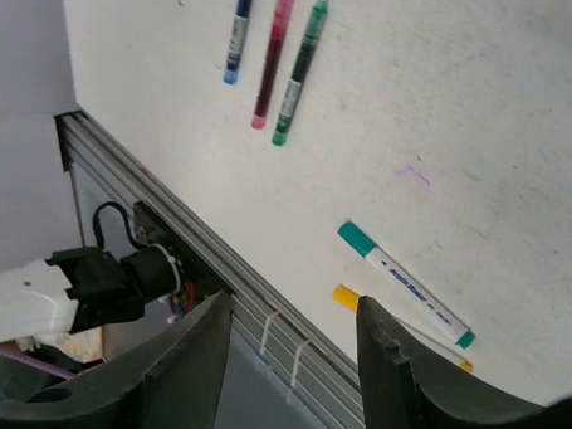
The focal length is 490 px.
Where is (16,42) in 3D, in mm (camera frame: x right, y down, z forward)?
(-351, -224, 676)

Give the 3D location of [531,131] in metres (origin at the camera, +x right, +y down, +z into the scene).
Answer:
(0.126, -0.043, 0.249)

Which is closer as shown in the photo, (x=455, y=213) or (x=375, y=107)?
(x=455, y=213)

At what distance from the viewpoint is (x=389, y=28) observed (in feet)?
0.97

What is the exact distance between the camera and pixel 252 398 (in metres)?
0.60

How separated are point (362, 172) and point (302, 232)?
0.09 metres

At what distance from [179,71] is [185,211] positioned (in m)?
0.16

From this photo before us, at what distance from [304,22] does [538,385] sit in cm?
28.1

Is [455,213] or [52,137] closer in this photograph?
[455,213]

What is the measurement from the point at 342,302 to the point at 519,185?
174mm

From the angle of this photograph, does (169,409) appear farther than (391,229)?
No

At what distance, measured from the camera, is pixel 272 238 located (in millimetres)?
455

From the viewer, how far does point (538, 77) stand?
239 mm

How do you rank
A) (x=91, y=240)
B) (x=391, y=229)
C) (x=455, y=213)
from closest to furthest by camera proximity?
(x=455, y=213) → (x=391, y=229) → (x=91, y=240)

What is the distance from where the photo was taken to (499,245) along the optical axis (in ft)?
0.92

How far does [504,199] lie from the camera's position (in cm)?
27.0

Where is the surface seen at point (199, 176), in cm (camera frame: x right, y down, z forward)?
(-8.9, -3.8, 51.9)

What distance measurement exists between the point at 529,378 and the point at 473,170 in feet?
0.44

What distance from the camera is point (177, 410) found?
0.303 ft

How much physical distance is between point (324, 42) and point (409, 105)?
7.7 centimetres

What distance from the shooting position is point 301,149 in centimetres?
38.7

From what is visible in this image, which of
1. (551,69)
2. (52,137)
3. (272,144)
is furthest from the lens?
(52,137)

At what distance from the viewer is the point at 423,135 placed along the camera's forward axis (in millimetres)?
299
